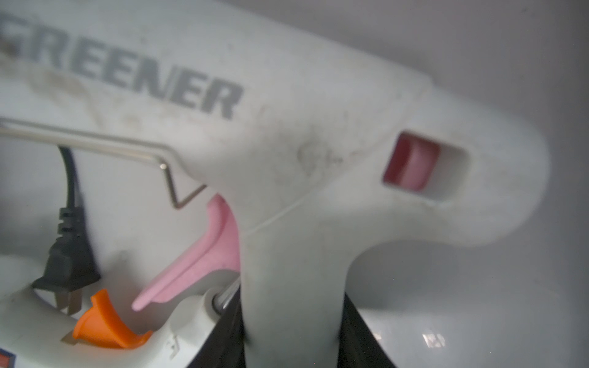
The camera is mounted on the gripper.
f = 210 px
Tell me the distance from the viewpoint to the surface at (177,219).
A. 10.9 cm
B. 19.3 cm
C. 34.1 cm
A. 10.9 cm

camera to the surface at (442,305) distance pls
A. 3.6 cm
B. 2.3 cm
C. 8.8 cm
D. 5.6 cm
C. 8.8 cm

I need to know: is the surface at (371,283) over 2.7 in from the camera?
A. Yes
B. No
A. Yes

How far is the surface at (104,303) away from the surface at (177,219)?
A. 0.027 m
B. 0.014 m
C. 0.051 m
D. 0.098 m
C. 0.051 m

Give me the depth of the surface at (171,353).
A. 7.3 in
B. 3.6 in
B. 3.6 in

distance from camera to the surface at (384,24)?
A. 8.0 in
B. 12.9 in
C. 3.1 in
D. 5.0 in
C. 3.1 in

